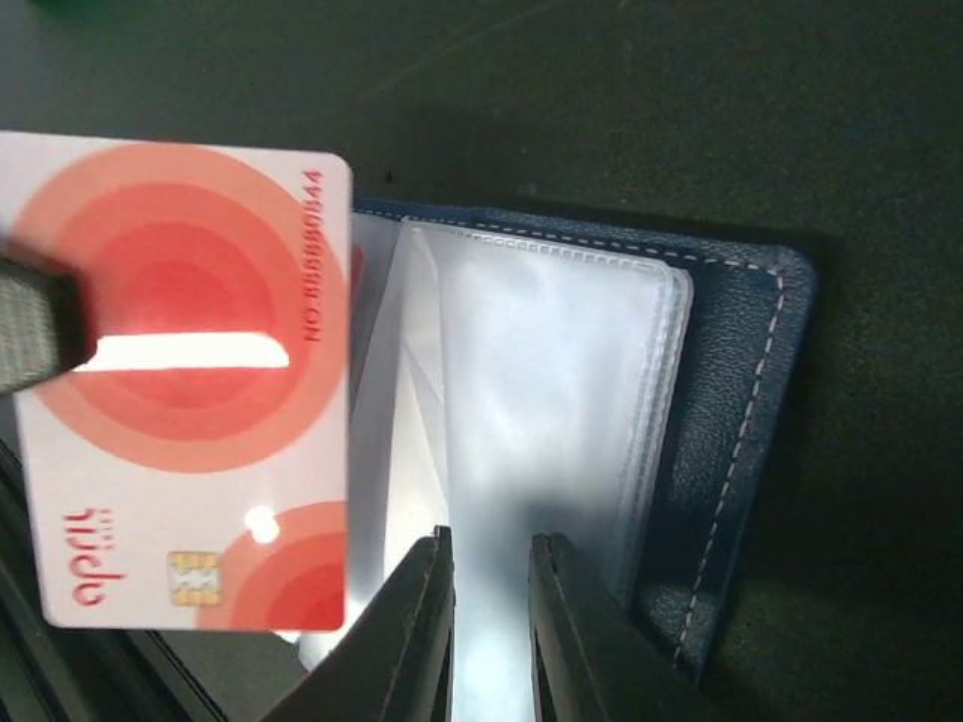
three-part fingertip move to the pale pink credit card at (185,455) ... left 5.2 cm, then up 1.4 cm, then forward 1.0 cm
